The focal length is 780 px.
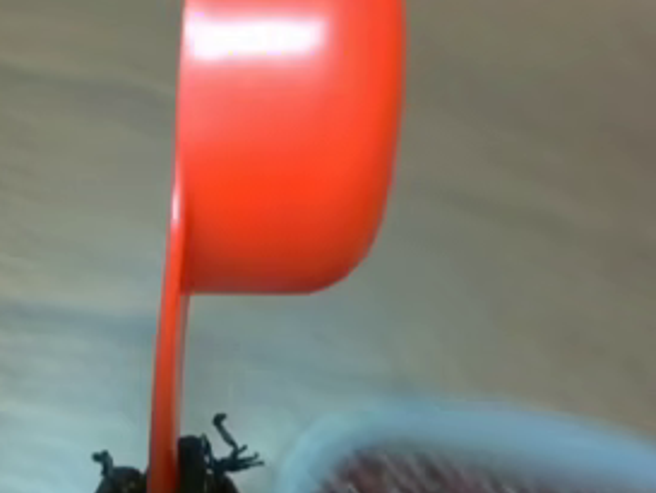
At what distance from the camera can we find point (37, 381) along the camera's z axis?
289 mm

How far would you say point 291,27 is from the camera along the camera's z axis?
0.324ft

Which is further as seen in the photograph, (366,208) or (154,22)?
(154,22)

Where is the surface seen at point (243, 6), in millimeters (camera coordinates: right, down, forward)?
(-11, -30, 98)

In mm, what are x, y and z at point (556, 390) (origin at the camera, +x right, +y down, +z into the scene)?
(88, 57, 329)

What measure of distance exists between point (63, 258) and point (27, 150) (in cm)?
5.2

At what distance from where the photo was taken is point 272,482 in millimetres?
294

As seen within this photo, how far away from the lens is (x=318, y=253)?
11.0cm

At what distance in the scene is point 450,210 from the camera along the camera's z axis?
348 mm

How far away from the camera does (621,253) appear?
35.6cm

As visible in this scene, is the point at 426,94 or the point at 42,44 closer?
the point at 42,44

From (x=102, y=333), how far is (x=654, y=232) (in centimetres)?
23.9

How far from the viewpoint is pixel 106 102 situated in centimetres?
33.4

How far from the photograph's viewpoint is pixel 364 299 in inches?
12.84

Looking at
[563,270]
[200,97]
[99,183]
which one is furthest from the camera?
[563,270]

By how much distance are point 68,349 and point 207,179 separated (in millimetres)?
219

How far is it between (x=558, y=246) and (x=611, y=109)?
0.076 m

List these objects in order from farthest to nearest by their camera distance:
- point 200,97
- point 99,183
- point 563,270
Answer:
point 563,270
point 99,183
point 200,97

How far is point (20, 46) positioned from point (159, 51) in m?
0.064

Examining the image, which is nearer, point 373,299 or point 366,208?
point 366,208

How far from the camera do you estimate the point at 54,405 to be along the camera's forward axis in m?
0.287

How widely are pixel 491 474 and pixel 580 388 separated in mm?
73

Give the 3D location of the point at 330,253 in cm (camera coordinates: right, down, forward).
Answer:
(0.0, 0.1, 11.1)
